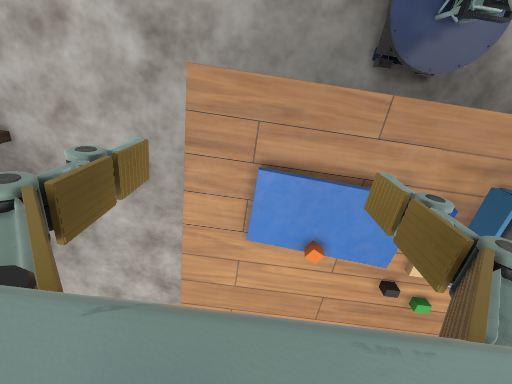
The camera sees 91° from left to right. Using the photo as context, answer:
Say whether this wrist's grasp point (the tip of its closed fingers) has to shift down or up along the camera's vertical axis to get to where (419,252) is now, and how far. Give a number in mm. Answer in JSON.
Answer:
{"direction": "down", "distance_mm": 47}

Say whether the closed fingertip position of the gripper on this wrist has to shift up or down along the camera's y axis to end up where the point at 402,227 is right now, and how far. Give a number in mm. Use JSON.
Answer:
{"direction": "down", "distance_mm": 36}

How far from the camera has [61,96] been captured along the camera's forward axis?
140.7 cm

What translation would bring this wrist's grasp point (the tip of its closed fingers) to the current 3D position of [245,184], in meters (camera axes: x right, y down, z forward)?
(-0.036, -0.009, 0.557)

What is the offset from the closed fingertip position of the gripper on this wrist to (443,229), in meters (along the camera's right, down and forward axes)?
(0.089, 0.032, -0.075)

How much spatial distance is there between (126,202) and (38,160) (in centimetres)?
57.3

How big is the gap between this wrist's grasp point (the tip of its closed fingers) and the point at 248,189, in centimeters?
56.4

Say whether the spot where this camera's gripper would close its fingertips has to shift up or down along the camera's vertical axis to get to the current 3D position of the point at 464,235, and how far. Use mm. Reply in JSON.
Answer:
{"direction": "down", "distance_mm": 34}

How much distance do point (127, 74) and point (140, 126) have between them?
0.276m

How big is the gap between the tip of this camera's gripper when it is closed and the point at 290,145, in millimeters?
526

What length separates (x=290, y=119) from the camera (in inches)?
26.56

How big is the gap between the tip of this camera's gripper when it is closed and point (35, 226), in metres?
0.144

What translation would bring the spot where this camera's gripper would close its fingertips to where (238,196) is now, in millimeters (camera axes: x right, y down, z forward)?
(-58, 27, 574)

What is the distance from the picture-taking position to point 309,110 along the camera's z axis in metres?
0.664

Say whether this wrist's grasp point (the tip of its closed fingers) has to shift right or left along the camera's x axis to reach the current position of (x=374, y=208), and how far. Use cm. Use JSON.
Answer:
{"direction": "right", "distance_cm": 8.6}

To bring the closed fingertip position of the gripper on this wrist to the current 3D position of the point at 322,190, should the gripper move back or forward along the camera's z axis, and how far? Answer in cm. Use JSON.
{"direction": "forward", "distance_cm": 49.3}

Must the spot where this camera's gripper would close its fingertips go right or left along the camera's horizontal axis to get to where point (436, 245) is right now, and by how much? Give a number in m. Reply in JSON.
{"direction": "right", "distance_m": 0.088}

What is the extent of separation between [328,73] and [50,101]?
5.108 ft

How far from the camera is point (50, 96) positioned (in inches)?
55.47

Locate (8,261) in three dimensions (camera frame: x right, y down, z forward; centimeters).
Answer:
(-7.4, 2.1, 7.5)
